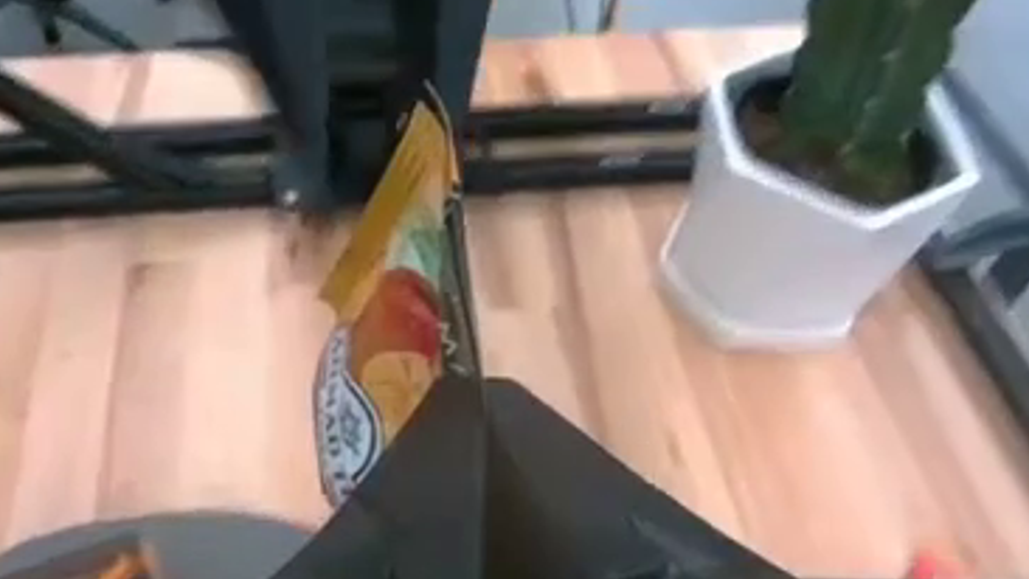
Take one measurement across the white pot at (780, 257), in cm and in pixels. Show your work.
Real span ≈ 12.3 cm
Opposite edges: (694, 179), (924, 243)
Span in pixels = √((924 - 694)² + (243 - 179)²) = 239 px
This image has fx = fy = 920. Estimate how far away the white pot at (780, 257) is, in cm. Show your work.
Depth = focal length · real span / span in pixels = 920 · 12.3 / 239 = 47.3 cm
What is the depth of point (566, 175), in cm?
64.5
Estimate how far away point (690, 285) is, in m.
0.561
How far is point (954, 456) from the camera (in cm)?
51.2
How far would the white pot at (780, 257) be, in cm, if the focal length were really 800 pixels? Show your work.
Depth = focal length · real span / span in pixels = 800 · 12.3 / 239 = 41.2 cm
